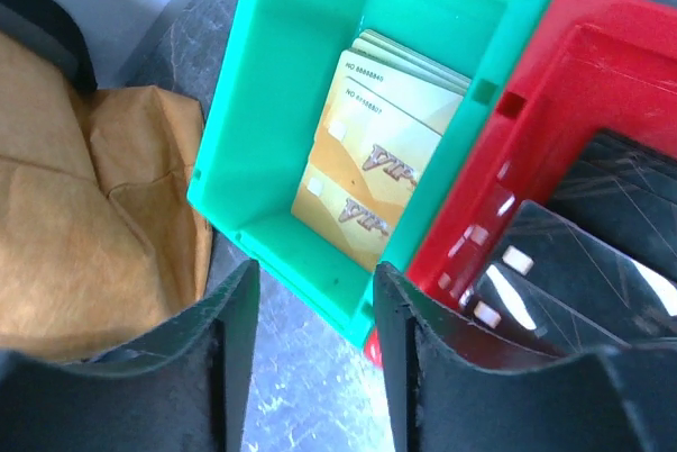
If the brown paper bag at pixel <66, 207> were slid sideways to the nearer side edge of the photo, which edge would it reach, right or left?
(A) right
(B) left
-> B
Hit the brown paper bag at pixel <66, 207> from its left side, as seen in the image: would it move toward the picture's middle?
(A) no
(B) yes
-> B
